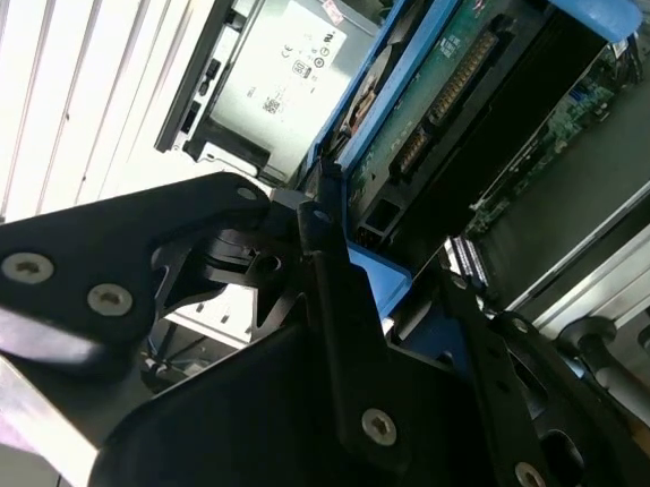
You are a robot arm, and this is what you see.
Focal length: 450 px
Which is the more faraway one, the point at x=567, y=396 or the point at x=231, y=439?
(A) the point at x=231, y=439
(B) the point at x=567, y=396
(B) the point at x=567, y=396
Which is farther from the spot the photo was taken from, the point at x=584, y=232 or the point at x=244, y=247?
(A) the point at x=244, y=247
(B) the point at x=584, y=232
(B) the point at x=584, y=232
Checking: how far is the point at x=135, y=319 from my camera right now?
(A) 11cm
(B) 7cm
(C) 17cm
(B) 7cm
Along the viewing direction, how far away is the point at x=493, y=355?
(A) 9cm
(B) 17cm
(A) 9cm
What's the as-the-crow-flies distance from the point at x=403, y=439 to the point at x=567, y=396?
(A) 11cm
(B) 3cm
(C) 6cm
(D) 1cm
(C) 6cm
